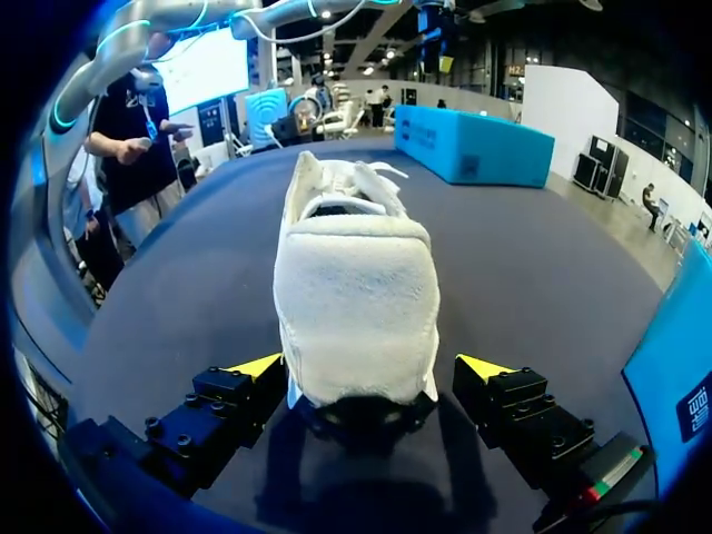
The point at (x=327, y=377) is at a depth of 6.3 cm.
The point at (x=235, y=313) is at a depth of 18.4 cm.
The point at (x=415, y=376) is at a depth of 6.4 cm.
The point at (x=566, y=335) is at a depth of 15.4 cm.
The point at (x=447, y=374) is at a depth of 14.3 cm.
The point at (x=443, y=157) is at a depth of 40.7 cm.
